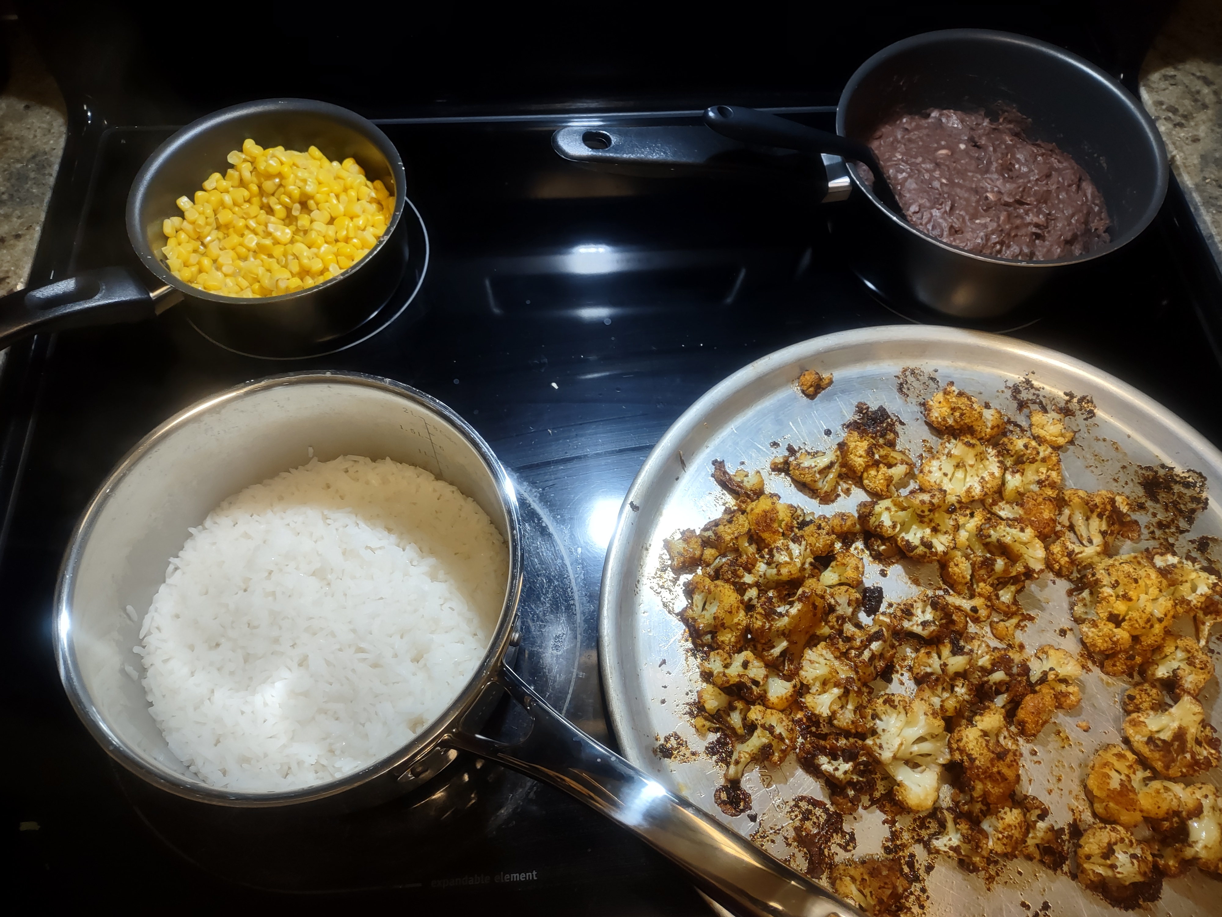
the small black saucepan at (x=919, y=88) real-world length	12.7 in.
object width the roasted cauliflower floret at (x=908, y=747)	1.3 in.
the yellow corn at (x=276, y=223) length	5.0 in.
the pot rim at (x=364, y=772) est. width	7.1 in.
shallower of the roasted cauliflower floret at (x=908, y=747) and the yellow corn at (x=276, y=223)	The roasted cauliflower floret.
